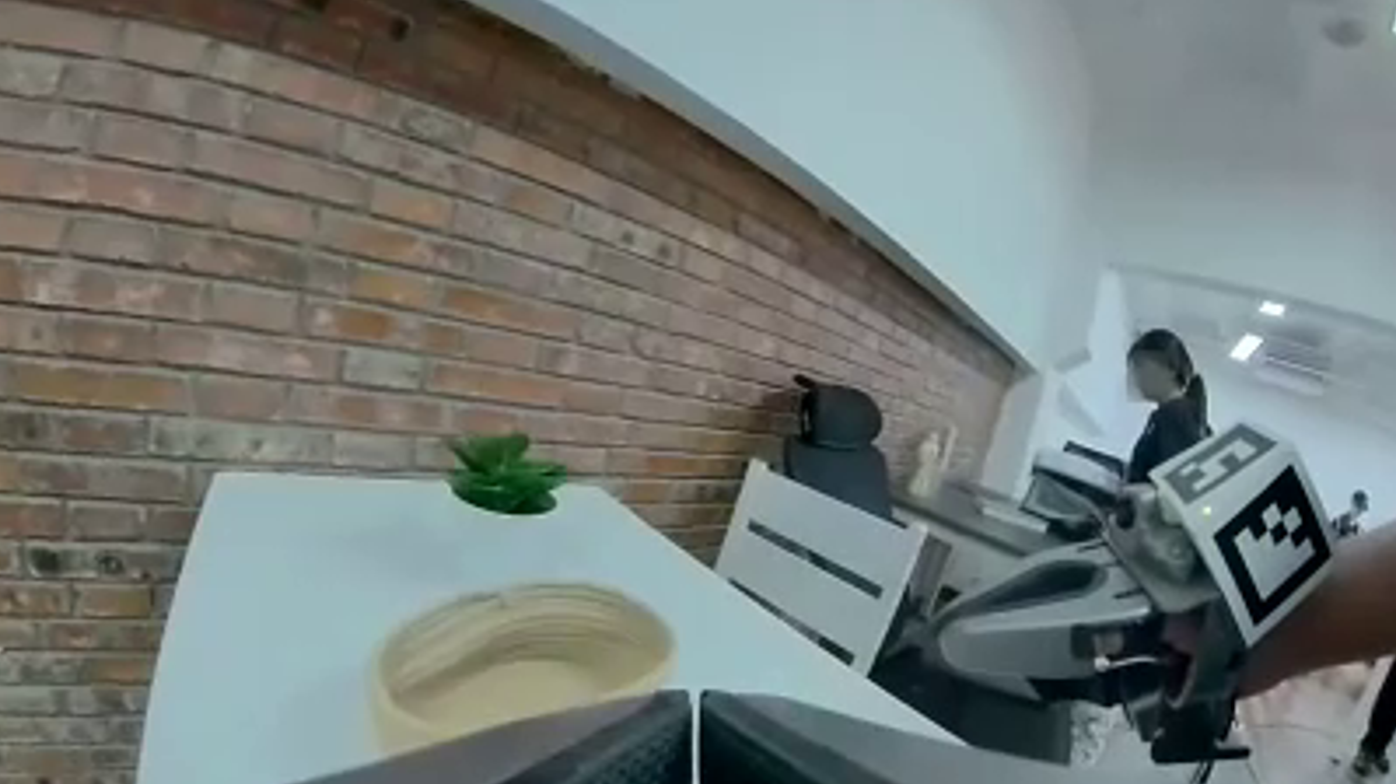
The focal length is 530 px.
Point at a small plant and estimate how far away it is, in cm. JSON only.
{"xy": [495, 477], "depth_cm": 49.1}
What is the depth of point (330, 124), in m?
0.558
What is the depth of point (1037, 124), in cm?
179.7
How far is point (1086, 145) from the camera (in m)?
2.406
